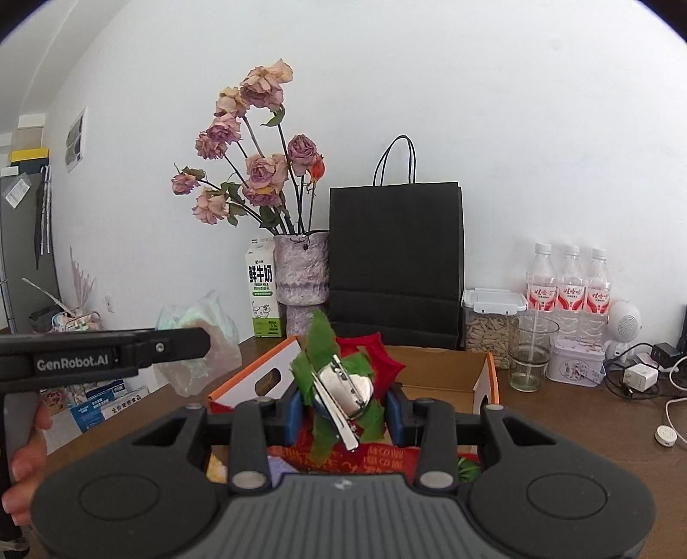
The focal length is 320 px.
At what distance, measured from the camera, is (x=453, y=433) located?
7.5 cm

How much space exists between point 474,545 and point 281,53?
0.949 m

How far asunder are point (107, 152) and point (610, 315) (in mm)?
1919

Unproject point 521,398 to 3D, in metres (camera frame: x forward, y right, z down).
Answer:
(0.433, 0.278, 0.137)

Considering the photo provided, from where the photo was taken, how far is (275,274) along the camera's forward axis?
0.710m

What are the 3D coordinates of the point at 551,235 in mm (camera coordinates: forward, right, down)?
(518, 406, -147)

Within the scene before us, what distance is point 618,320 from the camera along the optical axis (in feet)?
1.452

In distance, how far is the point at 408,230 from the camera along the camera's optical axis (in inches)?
21.14

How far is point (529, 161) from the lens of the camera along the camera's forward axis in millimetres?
498

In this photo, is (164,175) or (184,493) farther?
(164,175)

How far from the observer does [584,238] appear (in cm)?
48.7

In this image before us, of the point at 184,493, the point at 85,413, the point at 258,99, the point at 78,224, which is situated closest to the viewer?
the point at 184,493

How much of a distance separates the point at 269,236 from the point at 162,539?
2.627ft

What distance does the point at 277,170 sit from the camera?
51.8cm

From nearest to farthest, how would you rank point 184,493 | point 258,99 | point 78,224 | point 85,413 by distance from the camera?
point 184,493, point 258,99, point 85,413, point 78,224

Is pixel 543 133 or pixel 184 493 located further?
pixel 543 133

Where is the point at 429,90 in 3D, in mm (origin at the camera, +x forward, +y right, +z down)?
(533, 177, -459)

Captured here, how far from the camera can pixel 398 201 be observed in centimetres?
53.5

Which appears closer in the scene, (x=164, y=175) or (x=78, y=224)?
(x=164, y=175)

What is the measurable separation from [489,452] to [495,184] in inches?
23.82

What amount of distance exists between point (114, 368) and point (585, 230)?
706 millimetres

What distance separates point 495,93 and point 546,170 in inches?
7.37

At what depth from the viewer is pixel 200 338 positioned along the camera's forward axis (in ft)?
0.522
